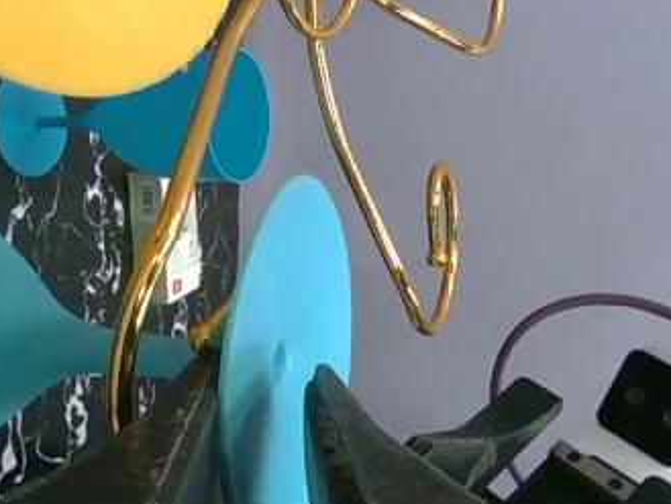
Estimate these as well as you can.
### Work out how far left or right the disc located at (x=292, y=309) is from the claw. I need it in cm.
0.6 to the right

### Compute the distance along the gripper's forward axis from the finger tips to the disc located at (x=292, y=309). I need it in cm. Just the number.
1.1

